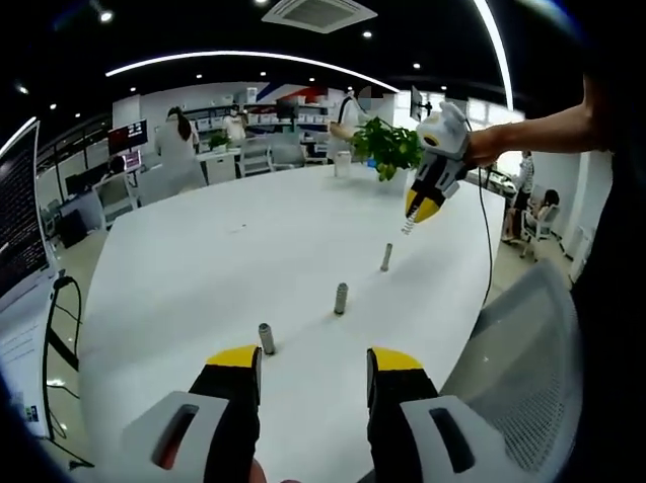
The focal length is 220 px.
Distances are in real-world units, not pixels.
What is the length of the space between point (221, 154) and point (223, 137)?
2.000ft

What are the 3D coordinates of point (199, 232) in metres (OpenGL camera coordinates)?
(-0.355, 0.030, -0.545)

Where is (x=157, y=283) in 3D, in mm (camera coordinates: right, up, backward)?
(-349, -83, -349)

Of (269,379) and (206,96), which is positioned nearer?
(269,379)

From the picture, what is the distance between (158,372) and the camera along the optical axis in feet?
0.625

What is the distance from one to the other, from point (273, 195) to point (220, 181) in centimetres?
230.2

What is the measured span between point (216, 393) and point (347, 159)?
111.8 cm

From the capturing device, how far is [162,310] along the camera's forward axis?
11.41 inches

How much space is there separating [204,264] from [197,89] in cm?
593.1

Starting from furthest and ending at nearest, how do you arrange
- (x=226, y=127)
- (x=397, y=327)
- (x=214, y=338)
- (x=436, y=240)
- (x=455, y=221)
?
(x=226, y=127) → (x=455, y=221) → (x=436, y=240) → (x=397, y=327) → (x=214, y=338)

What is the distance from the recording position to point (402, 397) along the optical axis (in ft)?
0.200

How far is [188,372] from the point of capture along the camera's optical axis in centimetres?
20.5

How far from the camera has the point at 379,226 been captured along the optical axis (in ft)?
1.997

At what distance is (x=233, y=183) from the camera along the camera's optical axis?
1.017 m

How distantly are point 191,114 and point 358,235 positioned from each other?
565.5cm

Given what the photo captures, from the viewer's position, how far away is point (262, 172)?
295.5cm

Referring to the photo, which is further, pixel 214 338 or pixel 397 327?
pixel 397 327

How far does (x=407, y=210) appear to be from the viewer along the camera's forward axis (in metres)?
0.346

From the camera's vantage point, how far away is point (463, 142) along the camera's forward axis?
9.75 inches

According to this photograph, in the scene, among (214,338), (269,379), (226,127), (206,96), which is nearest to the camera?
(269,379)

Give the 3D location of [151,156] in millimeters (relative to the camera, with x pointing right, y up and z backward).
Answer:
(-2432, 1264, -2163)

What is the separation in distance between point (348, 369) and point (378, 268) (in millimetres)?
234

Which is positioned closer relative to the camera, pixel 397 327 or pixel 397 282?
pixel 397 327
